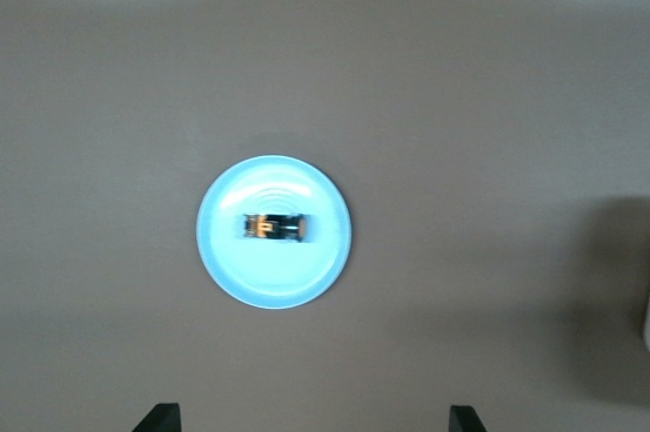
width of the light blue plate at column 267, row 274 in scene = 18.9cm
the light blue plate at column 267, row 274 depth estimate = 56.8cm
